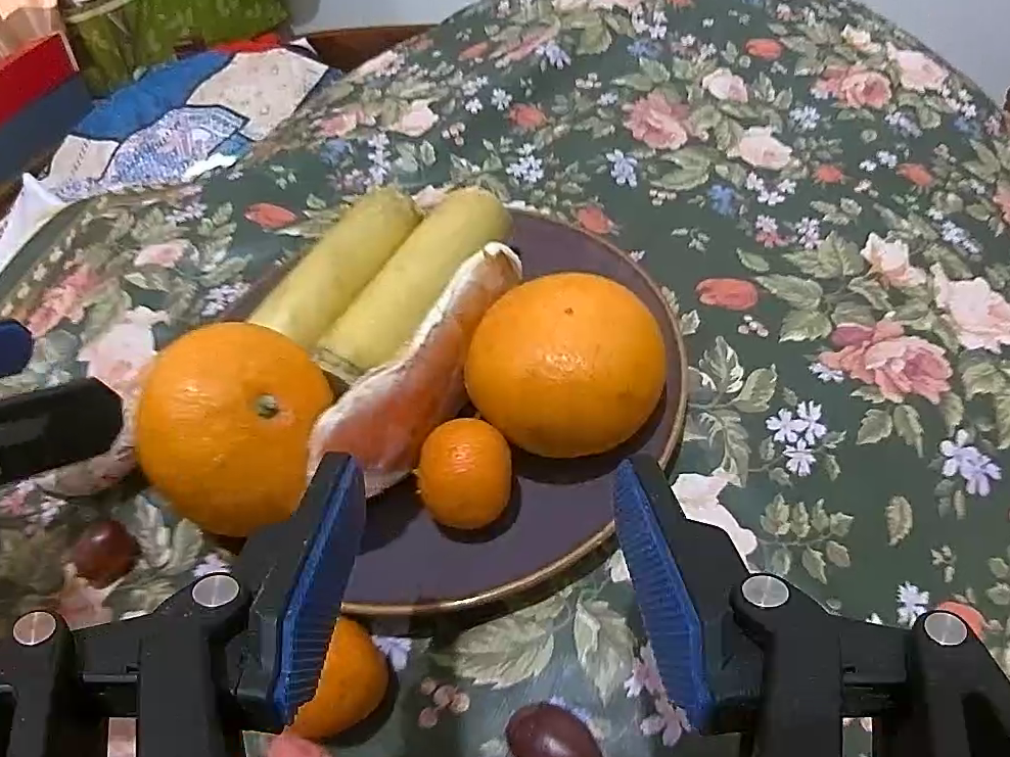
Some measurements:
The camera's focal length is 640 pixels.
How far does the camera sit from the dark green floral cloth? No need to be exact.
~19 cm
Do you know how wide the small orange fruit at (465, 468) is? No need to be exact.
~3 cm
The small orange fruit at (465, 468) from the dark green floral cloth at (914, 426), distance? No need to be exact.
~16 cm
